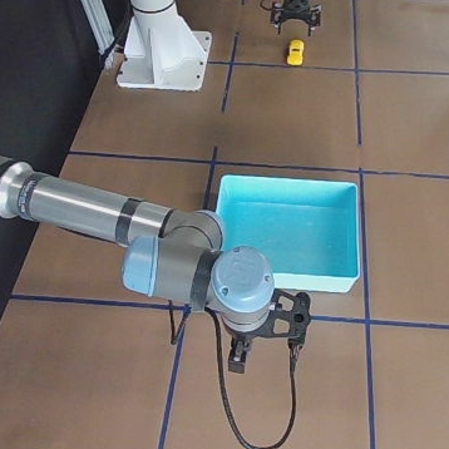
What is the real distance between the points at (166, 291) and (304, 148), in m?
0.766
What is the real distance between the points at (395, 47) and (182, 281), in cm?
122.2
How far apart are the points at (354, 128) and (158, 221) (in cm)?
76.9
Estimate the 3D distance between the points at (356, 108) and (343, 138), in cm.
12.2
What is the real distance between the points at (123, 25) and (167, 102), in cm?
26.7
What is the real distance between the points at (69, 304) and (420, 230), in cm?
83.5
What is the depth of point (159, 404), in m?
0.915
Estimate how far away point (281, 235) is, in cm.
112.0
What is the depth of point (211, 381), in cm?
93.7
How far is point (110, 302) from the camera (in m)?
1.030
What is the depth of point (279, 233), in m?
1.121
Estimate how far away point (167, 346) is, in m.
0.979
